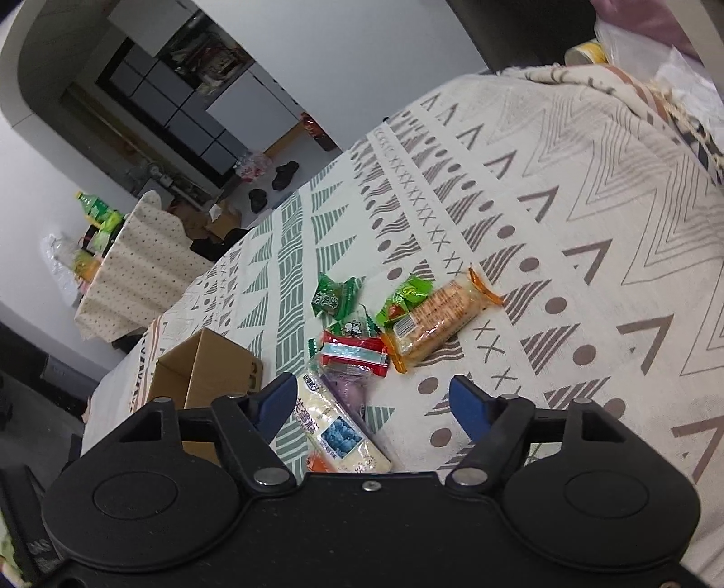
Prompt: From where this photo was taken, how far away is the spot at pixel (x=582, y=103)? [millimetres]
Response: I'd say 252 mm.

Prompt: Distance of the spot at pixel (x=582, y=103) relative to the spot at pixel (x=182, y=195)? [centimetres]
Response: Just about 333.8 cm.

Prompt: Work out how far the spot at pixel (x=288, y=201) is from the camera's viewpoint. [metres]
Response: Depth: 0.661 m.

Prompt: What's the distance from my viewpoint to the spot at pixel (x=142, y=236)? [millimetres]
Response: I'd estimate 910 mm.

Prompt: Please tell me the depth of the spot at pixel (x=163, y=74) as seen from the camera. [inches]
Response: The spot at pixel (x=163, y=74) sits about 85.5 in away.

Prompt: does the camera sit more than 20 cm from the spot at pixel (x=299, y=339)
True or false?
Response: True

